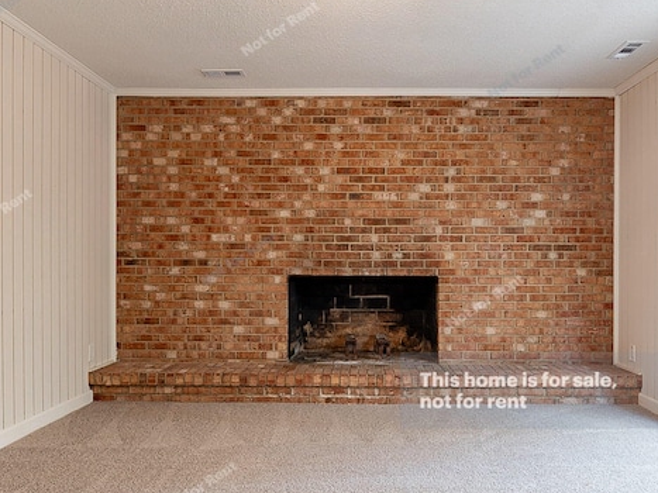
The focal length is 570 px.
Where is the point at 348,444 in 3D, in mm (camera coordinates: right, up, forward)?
(118, -1164, 3309)

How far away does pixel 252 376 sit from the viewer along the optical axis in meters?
4.32

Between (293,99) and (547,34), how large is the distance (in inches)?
83.3

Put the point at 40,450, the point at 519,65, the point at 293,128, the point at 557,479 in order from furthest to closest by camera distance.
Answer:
the point at 293,128 → the point at 519,65 → the point at 40,450 → the point at 557,479

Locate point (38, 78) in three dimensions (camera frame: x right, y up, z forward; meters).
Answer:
(-1.87, 1.08, 3.80)

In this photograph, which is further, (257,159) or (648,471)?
(257,159)

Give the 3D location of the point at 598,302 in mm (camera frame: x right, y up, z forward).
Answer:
(2256, -466, 4628)

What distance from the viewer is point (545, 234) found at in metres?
4.68

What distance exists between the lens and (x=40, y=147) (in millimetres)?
3795

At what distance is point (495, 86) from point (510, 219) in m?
1.09

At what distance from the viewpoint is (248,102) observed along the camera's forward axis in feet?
15.9

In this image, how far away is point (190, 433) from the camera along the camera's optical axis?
3.57m

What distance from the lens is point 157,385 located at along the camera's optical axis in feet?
14.3

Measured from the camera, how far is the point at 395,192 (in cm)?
476

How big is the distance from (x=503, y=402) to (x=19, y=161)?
3640mm

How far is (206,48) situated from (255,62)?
385 millimetres

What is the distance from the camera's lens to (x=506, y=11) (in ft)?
10.5

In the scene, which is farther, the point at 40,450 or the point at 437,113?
the point at 437,113

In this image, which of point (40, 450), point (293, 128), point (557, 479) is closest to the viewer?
point (557, 479)

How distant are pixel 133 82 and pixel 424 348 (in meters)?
3.34

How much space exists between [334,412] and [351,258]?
133 centimetres

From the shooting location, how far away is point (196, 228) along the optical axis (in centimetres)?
484

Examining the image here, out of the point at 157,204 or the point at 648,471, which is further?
the point at 157,204
